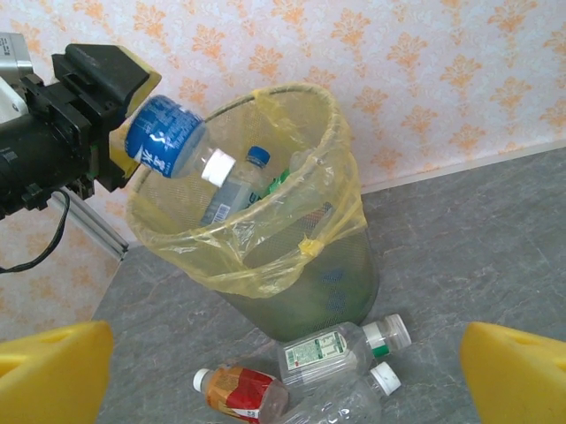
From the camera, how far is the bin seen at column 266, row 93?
46.2 centimetres
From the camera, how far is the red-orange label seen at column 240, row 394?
42.0 centimetres
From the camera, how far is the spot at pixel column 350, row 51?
53.8 centimetres
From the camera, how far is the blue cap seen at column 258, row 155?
50.5 centimetres
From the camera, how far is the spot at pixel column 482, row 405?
8.5 centimetres
